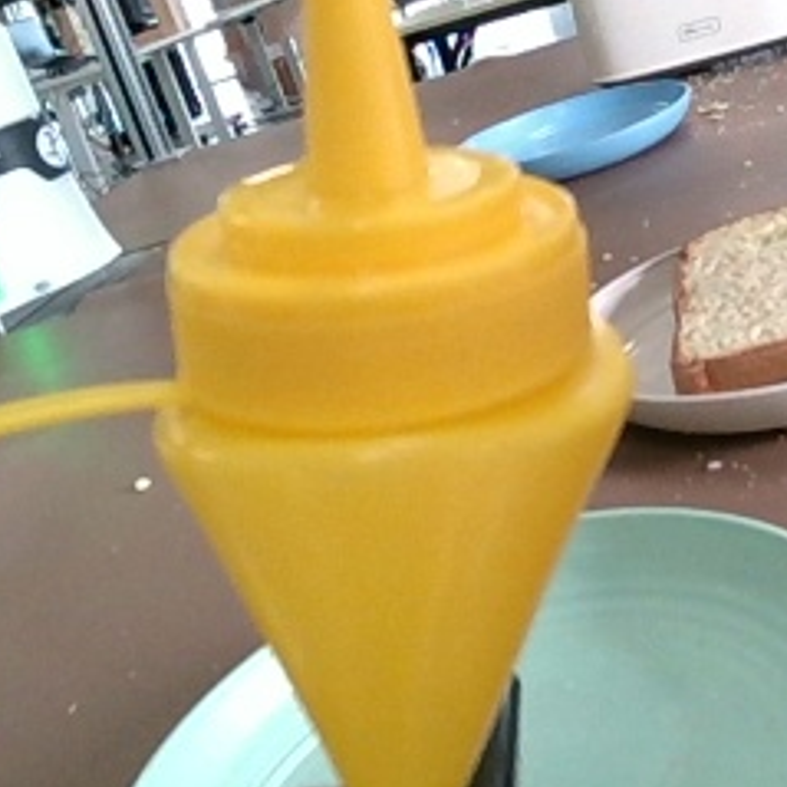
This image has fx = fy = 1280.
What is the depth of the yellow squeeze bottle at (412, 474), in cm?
11.5
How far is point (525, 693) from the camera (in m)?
0.36
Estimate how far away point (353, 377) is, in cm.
10.8
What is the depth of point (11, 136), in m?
1.06
